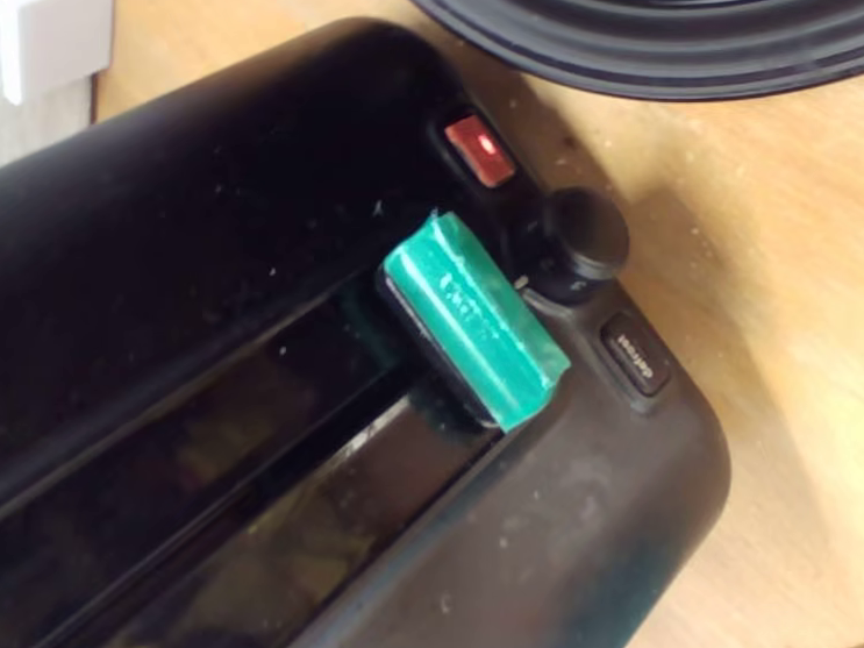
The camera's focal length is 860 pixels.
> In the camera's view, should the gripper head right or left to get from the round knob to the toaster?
left
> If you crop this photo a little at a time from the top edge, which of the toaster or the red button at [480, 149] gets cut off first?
the red button
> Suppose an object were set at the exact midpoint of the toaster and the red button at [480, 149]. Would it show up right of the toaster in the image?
yes
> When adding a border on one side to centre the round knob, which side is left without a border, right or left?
left
